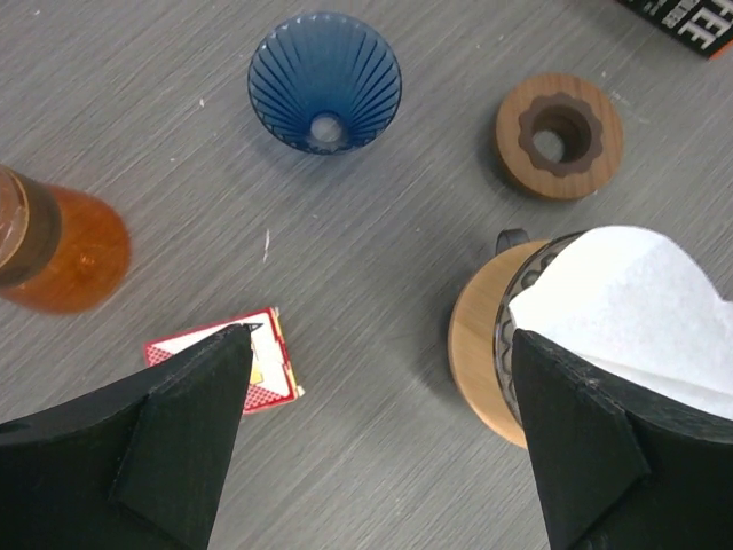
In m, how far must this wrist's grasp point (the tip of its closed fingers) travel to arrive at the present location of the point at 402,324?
0.220

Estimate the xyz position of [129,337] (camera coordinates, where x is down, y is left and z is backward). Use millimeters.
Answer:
(45, 169, -359)

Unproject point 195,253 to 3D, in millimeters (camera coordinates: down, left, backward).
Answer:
(-16, 126, -370)

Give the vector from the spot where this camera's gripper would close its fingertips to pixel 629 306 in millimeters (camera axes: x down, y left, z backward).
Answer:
(-6, -104, -49)

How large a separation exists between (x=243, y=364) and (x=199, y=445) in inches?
1.37

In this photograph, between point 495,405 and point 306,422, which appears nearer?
point 495,405

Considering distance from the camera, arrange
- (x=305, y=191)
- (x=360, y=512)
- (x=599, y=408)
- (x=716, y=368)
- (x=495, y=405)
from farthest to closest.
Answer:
(x=305, y=191) → (x=360, y=512) → (x=495, y=405) → (x=716, y=368) → (x=599, y=408)

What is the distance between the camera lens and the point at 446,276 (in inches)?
14.72

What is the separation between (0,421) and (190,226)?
18.5 cm

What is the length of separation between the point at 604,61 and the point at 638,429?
0.420 metres

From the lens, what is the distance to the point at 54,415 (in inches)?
3.22

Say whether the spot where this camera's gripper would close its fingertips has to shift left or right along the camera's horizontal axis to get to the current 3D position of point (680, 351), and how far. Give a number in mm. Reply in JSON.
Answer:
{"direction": "right", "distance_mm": 125}

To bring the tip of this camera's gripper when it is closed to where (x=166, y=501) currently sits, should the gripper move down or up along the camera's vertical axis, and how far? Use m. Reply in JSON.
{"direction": "down", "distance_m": 0.024}

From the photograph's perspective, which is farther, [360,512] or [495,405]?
[360,512]

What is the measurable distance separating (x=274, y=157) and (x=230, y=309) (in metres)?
0.120

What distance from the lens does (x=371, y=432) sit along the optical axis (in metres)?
0.356

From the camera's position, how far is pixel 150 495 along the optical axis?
3.46 inches

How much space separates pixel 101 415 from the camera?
8.1cm

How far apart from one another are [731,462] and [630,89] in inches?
16.97

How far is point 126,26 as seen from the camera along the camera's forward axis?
0.393 metres

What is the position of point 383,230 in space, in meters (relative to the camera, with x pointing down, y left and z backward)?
(-0.033, -0.013, -0.377)

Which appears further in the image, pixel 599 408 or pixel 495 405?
pixel 495 405

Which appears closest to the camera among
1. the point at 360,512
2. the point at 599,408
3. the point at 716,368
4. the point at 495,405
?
the point at 599,408

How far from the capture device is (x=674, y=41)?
1.346 feet

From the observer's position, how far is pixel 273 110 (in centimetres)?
32.6

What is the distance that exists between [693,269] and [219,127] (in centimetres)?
32.9

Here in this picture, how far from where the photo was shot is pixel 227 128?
38.5cm
